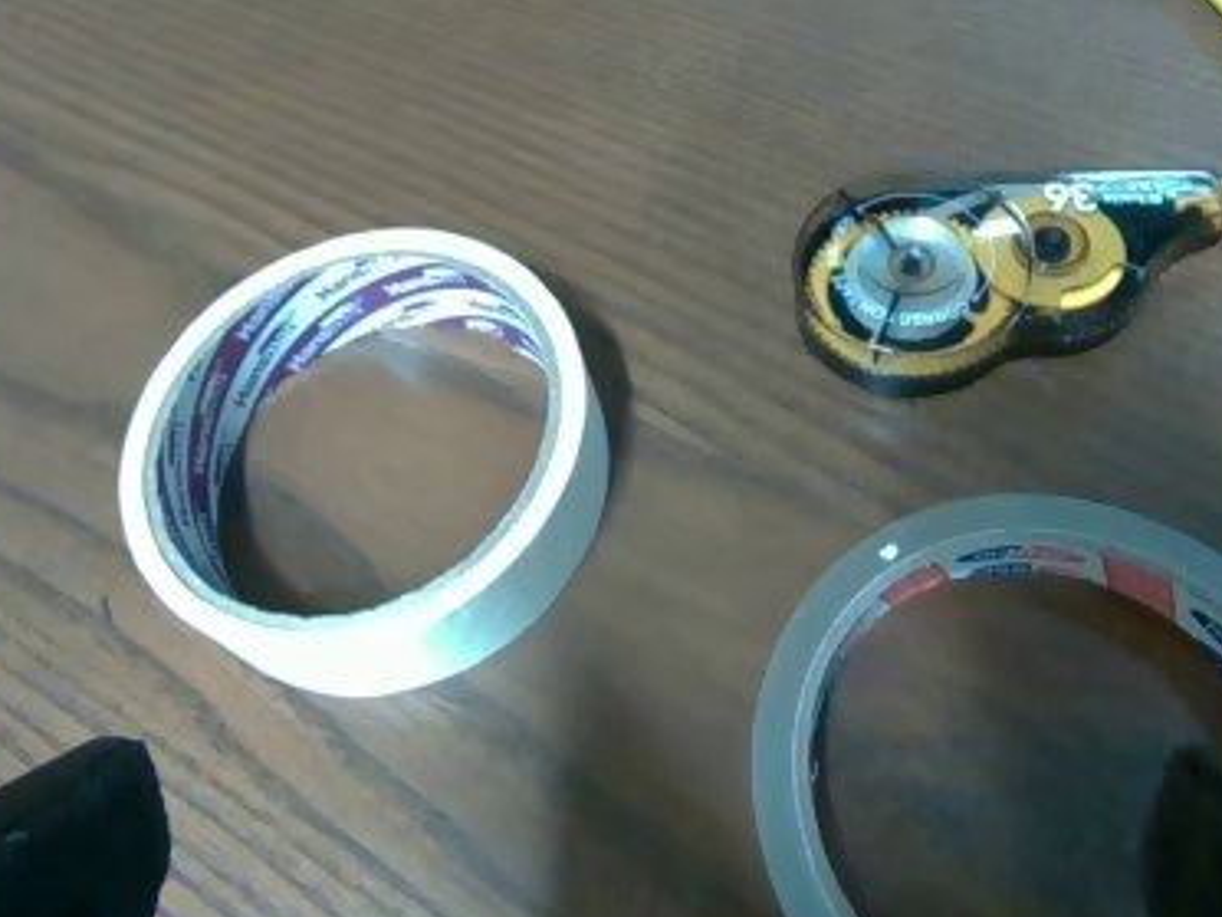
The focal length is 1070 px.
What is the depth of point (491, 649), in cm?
19.6
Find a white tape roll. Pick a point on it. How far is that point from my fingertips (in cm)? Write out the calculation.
Where the fingertips would meet: pixel (635, 799), depth ≈ 9.5 cm
White tape roll: pixel (399, 277), depth ≈ 22.6 cm
Forward = object depth − fingertip depth = 22.6 − 9.5 = 13.1 cm
Right of the fingertips ≈ -5.1 cm
Down from the fingertips ≈ -6.4 cm
Distance = √(forward² + right² + down²) = √(13.1² + (-5.1)² + (-6.4)²) = 15.4 cm
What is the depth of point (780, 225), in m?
0.237
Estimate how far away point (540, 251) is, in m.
0.244
